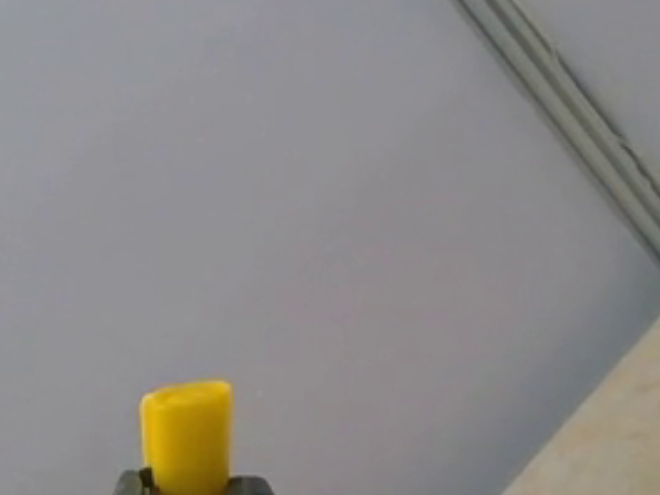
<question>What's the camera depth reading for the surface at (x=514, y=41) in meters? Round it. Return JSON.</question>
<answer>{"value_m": 0.94}</answer>
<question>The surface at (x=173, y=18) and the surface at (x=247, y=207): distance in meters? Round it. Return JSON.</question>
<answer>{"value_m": 0.17}</answer>
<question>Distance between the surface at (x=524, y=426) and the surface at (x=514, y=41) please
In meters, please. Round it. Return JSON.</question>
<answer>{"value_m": 0.36}</answer>
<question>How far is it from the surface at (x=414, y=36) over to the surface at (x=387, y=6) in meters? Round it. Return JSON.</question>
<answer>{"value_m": 0.04}</answer>
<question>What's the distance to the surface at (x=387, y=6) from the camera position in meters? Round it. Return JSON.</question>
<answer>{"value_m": 0.91}</answer>
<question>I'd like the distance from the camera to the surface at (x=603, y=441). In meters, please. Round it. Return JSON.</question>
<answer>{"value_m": 0.81}</answer>
